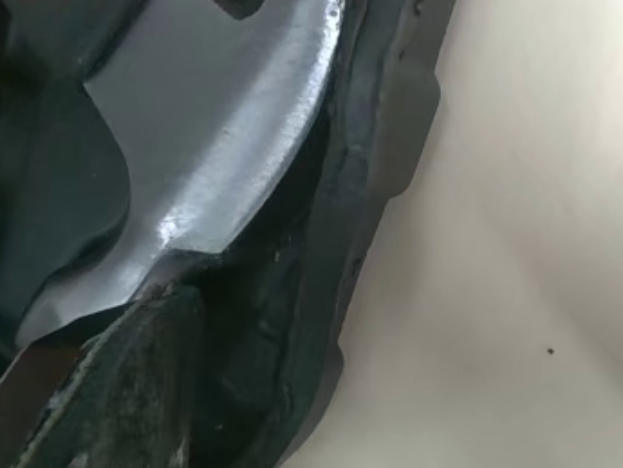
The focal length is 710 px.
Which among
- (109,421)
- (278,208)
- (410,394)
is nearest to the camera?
(109,421)

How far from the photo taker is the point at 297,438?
0.108 metres

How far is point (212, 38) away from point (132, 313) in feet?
0.132

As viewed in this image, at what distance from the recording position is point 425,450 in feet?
0.391

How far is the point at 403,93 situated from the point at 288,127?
1.5cm

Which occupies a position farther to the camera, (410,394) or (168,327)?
(410,394)

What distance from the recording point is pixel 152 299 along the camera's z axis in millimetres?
88

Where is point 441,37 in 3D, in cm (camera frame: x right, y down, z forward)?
(1.8, -2.7, 9.6)

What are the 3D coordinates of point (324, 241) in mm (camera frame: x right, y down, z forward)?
(2, 1, 93)

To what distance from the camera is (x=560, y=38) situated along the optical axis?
0.341 feet

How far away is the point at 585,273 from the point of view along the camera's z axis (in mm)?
104

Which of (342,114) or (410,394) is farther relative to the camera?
(410,394)

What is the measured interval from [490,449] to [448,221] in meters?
0.038

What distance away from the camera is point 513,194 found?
0.109 m

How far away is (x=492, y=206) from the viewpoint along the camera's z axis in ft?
0.363

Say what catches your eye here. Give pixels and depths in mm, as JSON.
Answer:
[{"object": "hammer", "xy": [235, 102], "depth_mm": 97}]

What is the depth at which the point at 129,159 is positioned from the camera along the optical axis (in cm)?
10.8
